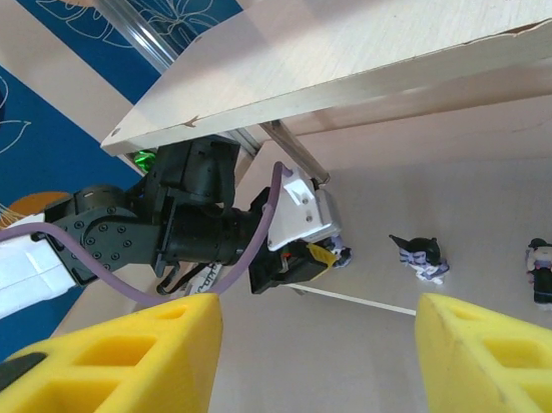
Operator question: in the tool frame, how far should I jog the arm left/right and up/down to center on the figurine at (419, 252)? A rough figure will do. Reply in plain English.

The in-plane displacement from the gripper axis to the figurine at (419, 252) amounts to 99 millimetres to the right and 169 millimetres down.

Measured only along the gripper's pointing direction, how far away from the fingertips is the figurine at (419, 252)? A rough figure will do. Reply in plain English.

In the pointing direction, the distance still to close between the jaws and the figurine at (419, 252) is 240 millimetres.

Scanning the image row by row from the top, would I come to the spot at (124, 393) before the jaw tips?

No.

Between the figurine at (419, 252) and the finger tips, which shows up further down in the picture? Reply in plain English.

In the picture, the finger tips appear further down.

